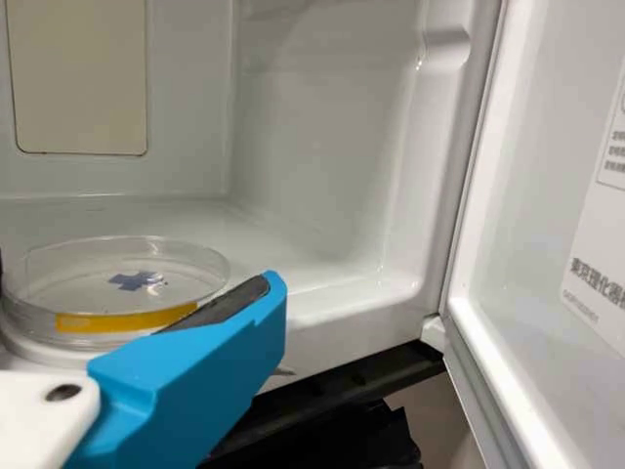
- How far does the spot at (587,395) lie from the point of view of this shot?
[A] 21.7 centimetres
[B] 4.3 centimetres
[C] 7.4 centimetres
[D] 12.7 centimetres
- D
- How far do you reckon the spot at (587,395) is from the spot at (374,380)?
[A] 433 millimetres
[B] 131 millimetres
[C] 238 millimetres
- B
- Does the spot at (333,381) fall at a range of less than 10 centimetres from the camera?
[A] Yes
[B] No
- B
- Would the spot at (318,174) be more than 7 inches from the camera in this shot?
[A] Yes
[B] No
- A
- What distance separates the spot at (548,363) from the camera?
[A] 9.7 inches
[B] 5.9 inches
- B
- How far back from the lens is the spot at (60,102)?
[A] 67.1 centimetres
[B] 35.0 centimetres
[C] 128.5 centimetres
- B
